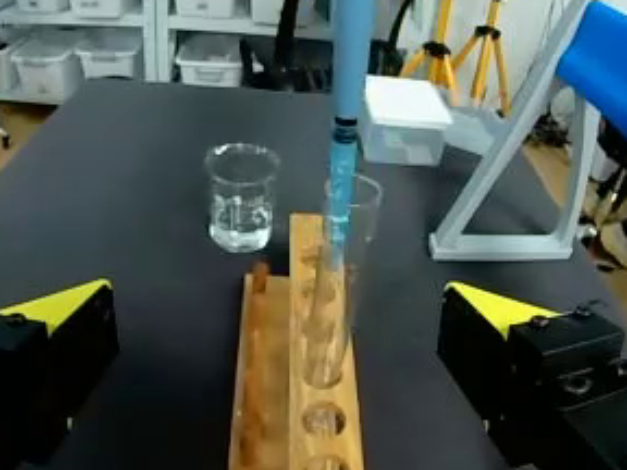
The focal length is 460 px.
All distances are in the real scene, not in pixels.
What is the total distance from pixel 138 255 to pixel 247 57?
1350mm

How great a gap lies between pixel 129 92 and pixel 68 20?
141.6cm

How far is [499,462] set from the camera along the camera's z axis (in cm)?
28.2

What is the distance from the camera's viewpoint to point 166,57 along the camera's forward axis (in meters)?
1.789

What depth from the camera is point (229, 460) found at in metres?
0.261

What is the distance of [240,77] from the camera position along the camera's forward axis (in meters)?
1.762

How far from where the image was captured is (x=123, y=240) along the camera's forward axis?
1.355 feet

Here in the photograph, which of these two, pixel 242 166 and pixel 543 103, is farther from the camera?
pixel 242 166

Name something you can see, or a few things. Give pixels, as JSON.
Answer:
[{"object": "glass tube", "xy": [342, 260]}]

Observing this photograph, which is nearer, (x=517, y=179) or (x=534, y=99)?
(x=534, y=99)

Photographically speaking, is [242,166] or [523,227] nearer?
[242,166]

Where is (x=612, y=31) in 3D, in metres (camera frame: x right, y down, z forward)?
(0.216, -0.128, 0.251)

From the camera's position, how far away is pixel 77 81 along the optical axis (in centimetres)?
186.9

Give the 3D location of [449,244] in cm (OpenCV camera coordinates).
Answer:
(13.3, 1.3, 44.1)

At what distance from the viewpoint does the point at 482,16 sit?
81.94 inches

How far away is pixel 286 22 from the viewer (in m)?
1.239

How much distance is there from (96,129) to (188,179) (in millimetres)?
174

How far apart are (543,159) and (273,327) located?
2.258 metres
